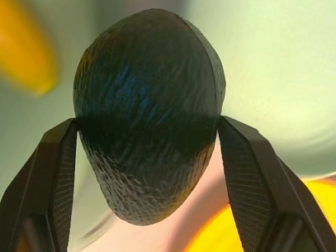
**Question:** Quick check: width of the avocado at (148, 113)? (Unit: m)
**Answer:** 0.064 m

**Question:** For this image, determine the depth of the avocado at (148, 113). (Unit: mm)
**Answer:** 113 mm

